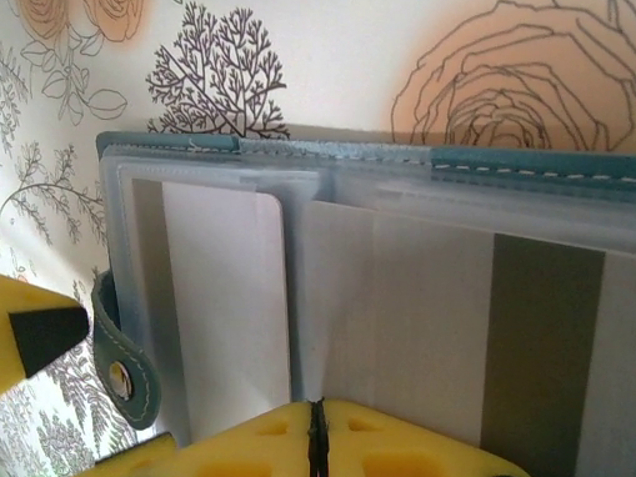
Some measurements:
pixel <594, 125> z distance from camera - 6.3 cm
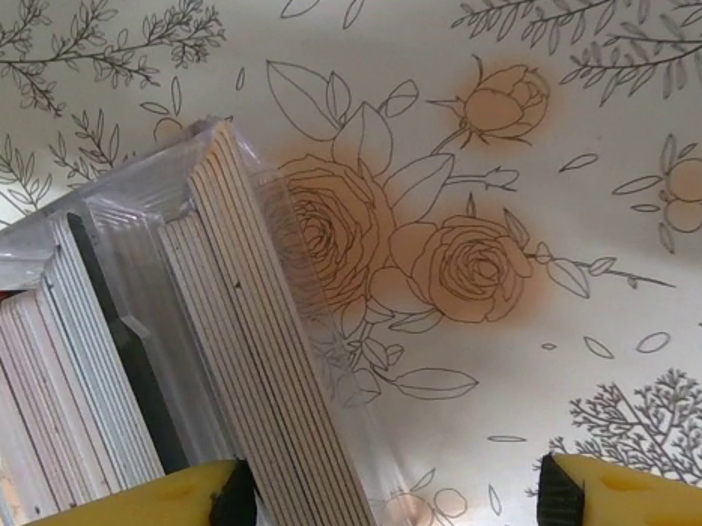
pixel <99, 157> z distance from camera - 16.8 cm
